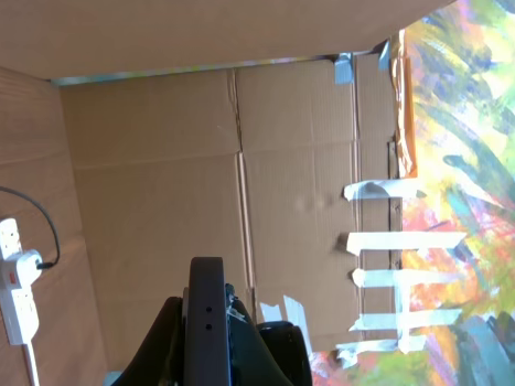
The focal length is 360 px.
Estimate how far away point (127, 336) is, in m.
1.021
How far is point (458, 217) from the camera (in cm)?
96.3
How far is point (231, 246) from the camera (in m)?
0.970
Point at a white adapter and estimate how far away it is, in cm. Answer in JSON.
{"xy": [13, 264], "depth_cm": 54.0}
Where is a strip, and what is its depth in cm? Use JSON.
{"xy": [366, 240], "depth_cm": 97.0}
